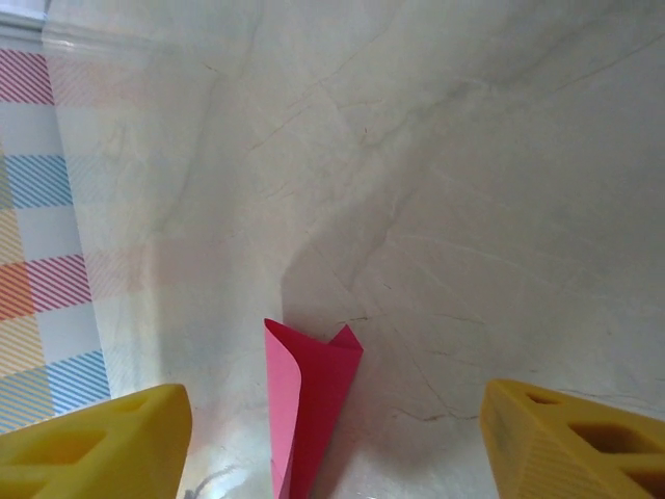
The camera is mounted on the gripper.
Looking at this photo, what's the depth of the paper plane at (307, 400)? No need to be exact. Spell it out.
Eight inches
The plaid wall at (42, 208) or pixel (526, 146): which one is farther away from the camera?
The plaid wall at (42, 208)
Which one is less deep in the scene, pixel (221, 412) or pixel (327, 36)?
Pixel (327, 36)
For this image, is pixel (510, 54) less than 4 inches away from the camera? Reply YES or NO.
NO
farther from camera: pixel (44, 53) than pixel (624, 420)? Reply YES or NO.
YES
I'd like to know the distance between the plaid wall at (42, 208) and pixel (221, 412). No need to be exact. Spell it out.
Twenty-two inches
